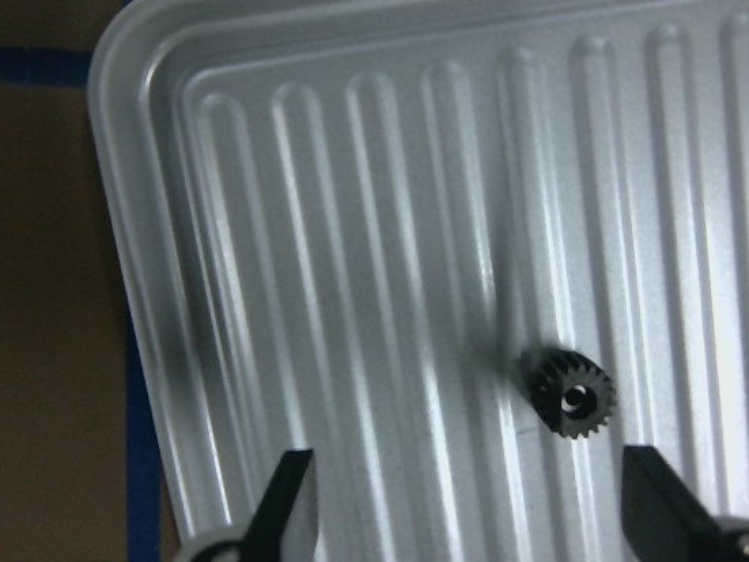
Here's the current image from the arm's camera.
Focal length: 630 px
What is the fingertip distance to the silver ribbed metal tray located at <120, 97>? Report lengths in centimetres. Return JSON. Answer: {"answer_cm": 13.3}
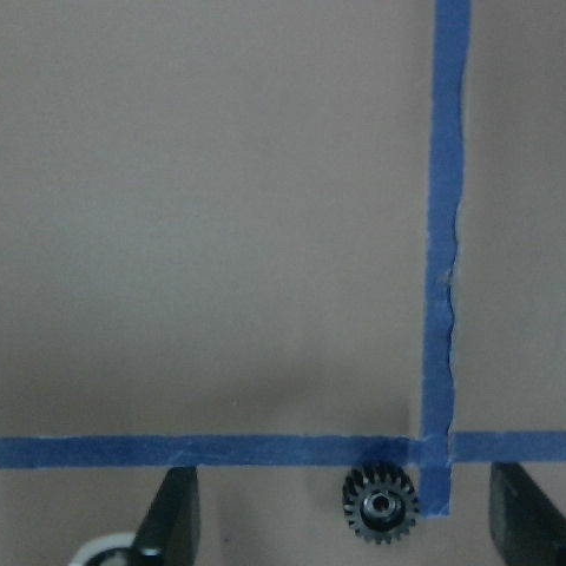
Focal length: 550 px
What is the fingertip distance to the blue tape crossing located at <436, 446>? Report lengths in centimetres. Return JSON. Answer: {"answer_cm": 3.1}
